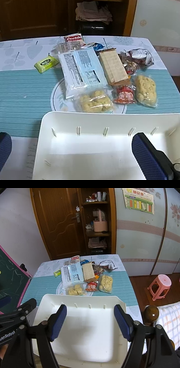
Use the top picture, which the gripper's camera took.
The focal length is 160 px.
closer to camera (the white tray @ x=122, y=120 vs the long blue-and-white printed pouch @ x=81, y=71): The white tray.
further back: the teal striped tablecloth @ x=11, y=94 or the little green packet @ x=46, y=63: The little green packet.
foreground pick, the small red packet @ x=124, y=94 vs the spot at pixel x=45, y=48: The small red packet @ x=124, y=94.
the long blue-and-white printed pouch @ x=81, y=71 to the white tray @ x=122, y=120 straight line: 0.184 m.
